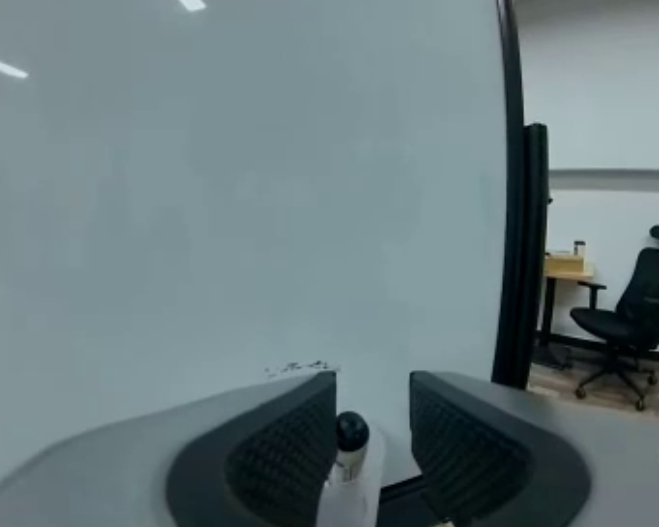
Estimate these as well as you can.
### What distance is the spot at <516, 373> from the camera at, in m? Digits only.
0.231

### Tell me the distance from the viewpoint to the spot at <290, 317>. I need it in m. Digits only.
0.183

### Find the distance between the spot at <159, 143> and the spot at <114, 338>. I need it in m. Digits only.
0.116

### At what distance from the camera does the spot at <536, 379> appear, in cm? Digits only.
162.7

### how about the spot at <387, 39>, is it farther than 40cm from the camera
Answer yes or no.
No.

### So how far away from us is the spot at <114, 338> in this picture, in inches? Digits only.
6.3

